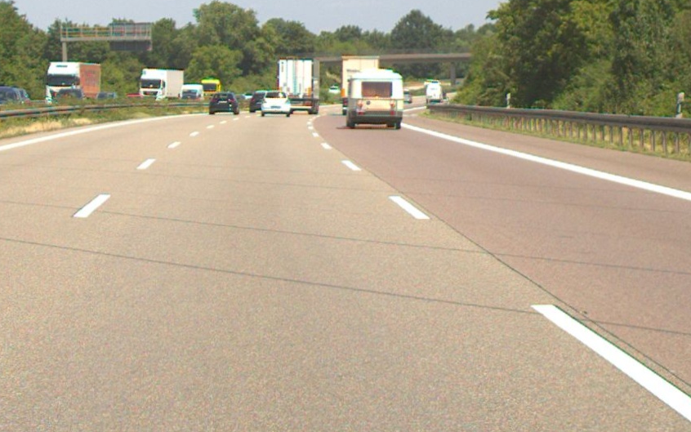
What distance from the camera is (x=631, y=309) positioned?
18673 millimetres

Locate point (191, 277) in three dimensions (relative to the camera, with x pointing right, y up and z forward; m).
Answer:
(-1.17, -0.47, 21.35)

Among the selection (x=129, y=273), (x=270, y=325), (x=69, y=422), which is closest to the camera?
(x=69, y=422)

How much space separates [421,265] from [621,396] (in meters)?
9.45

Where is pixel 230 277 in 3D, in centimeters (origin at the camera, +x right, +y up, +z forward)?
(-88, -46, 2139)

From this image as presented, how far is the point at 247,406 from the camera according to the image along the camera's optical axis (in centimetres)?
1311

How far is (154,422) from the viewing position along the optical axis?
12.6 meters

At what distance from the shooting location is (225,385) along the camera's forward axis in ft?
46.0

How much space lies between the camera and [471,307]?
1895 cm

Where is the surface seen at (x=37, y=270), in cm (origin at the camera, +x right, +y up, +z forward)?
(-242, -43, 2196)

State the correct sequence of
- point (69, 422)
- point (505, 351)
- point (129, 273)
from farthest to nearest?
point (129, 273) → point (505, 351) → point (69, 422)

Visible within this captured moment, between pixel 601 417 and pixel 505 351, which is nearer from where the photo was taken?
pixel 601 417

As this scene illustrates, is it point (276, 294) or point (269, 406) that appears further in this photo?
point (276, 294)

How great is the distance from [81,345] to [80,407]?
3156 mm

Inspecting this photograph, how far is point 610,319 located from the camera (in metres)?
17.9

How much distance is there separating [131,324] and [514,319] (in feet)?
8.10

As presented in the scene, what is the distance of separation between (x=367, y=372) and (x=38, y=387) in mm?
1790

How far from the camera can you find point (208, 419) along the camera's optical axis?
1264 centimetres

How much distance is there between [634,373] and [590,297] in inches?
198

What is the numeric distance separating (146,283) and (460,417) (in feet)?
27.1

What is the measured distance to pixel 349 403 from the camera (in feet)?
43.4

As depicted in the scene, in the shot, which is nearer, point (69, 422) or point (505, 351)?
point (69, 422)

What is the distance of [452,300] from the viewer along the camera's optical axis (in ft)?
64.2
